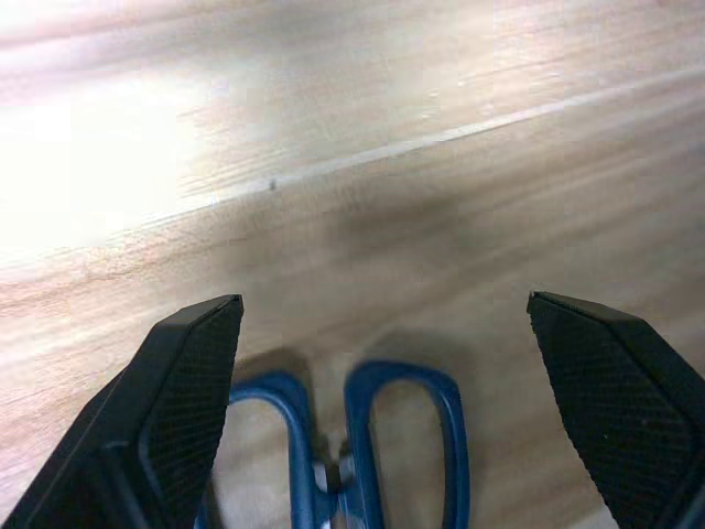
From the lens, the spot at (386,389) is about 14.9 cm away.
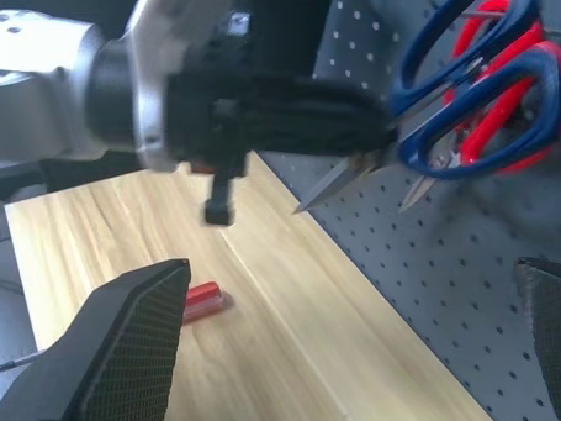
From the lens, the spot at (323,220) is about 53.7 cm away.
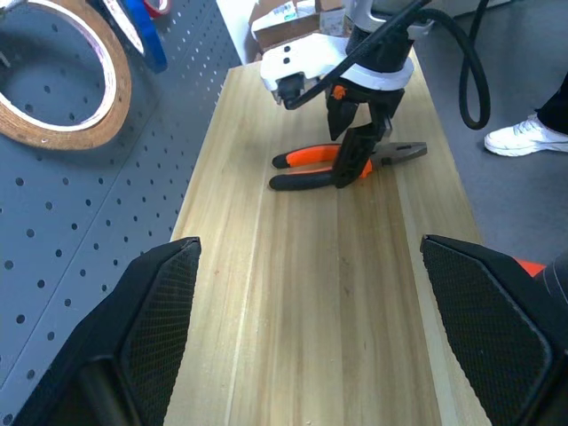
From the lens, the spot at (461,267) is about 8.3 cm away.
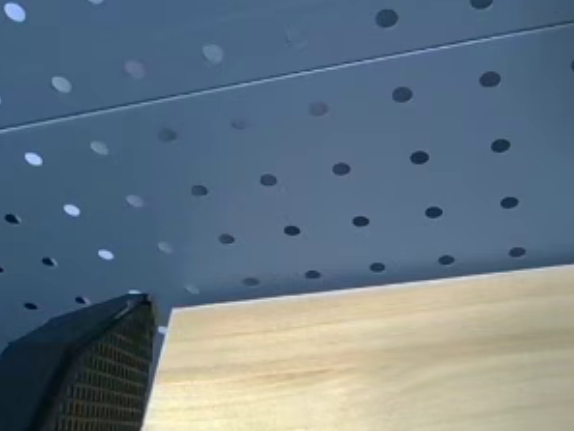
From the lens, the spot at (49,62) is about 23.4 cm away.
